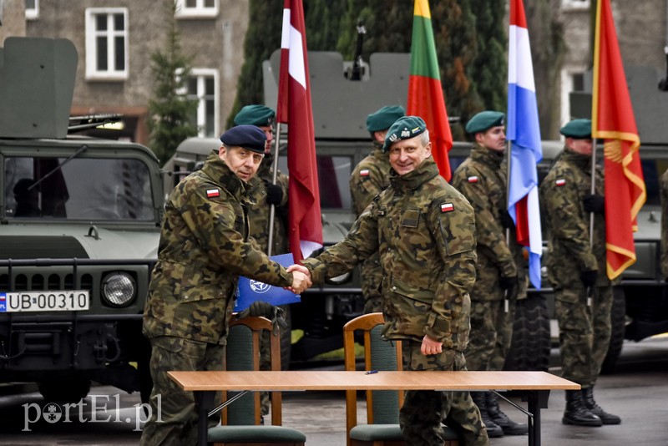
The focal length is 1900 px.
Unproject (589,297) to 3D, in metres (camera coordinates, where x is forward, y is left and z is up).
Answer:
(12.45, -1.68, -0.49)

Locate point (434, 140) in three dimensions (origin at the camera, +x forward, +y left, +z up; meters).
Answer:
(12.54, -0.66, 0.54)

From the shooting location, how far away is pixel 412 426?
28.2ft

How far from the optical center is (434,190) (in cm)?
880

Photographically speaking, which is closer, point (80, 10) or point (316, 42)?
point (316, 42)

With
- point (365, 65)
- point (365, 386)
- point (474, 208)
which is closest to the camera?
point (365, 386)

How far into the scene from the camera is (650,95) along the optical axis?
16292 mm

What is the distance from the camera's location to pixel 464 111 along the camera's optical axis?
2133cm

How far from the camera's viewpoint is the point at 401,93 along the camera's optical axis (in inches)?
593

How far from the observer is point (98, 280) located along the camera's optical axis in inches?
438

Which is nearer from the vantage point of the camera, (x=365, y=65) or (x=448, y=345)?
(x=448, y=345)

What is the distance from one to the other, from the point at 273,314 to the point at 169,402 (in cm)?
256

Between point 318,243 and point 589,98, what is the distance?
18.8 feet

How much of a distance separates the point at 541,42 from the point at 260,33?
399 centimetres

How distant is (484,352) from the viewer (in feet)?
38.6

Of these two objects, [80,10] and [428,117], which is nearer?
[428,117]

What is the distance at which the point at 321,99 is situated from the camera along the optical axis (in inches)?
584

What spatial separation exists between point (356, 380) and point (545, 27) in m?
18.3

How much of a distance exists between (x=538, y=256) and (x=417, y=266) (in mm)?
4144

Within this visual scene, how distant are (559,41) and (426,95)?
15.2 metres

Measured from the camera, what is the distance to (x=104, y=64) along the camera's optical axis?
124 feet

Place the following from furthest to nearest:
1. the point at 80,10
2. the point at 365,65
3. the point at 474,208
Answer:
the point at 80,10 → the point at 365,65 → the point at 474,208

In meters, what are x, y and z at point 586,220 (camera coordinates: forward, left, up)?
(12.54, -1.67, 0.02)
